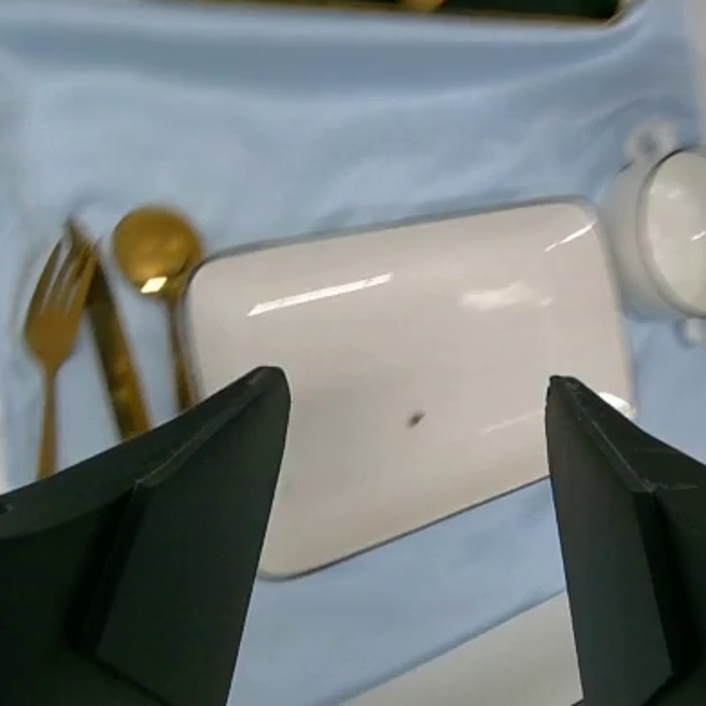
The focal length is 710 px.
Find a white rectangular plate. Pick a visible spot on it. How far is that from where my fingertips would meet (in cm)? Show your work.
Where the fingertips would meet: at (411, 387), depth ≈ 14.9 cm
White rectangular plate: at (418, 338), depth ≈ 38.2 cm
Ahead = object depth - fingertip depth = 38.2 - 14.9 = 23.3 cm
Right of the fingertips ≈ -0.6 cm
Down from the fingertips ≈ 0.0 cm
Distance = √(ahead² + right² + down²) = √(23.3² + (-0.6)² + 0.0²) = 23.3 cm
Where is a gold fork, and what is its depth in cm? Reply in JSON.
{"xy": [65, 278], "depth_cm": 30.8}
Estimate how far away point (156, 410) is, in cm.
32.5
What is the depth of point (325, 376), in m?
0.35
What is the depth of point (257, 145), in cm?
35.7
